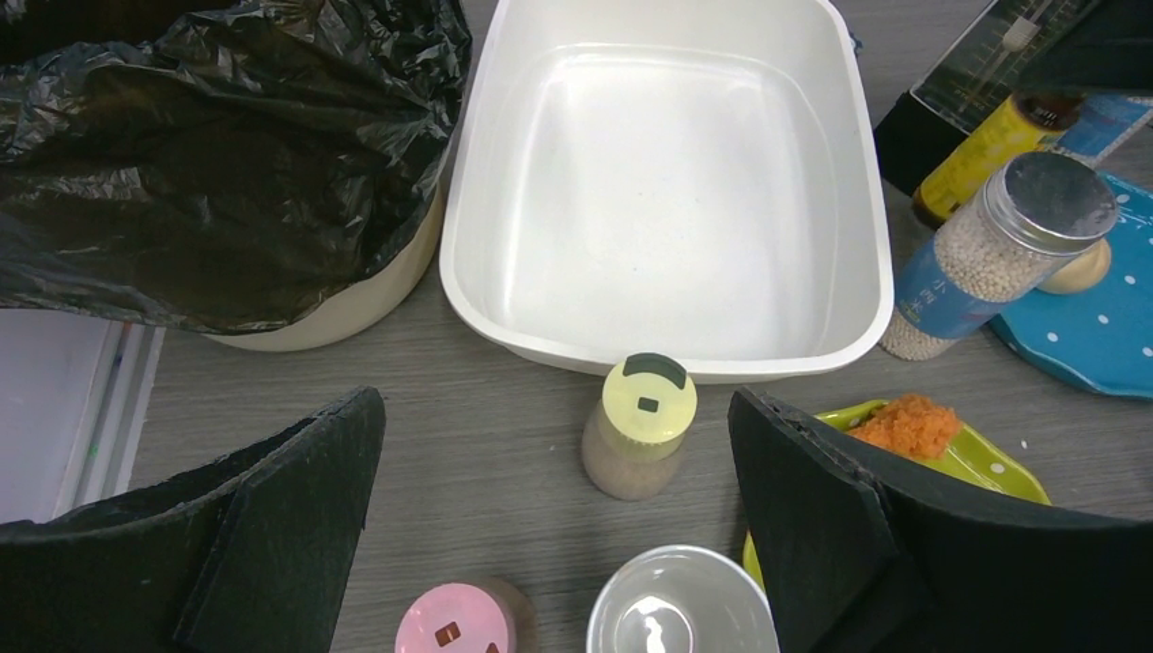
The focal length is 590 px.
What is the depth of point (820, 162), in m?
0.451
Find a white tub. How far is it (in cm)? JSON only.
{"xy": [666, 216], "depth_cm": 46.3}
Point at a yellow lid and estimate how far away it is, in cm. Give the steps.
Location: (650, 391)
Edge pixels: (624, 362), (675, 437)
Apparent span = sqrt((675 - 624)^2 + (437 - 362)^2) = 91 px
Real span ≈ 4.4 cm
Distance = focal length * real span / apparent span = 590 * 4.4 / 91 = 28.5 cm
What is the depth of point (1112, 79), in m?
0.285
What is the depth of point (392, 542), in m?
0.355
